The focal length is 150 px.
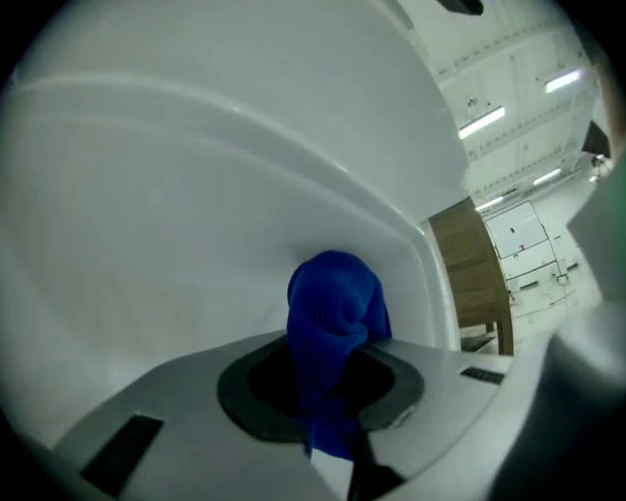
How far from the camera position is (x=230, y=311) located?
140 millimetres

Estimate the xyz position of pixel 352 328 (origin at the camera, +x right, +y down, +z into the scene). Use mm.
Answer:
(22, 44, 80)

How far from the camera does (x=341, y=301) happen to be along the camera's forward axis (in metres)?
0.083

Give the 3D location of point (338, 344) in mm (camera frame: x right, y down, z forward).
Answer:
(14, 50, 73)

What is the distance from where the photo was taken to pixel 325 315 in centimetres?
7.8

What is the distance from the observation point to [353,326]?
81 mm

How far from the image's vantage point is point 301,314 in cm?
7.8

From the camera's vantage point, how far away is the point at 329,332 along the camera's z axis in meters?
0.077

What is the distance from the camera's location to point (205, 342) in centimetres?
11.9

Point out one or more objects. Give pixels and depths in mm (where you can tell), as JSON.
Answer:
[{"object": "blue cloth", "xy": [336, 319], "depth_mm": 78}, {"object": "water dispenser cabinet", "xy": [190, 198]}]

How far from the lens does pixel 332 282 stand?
86mm
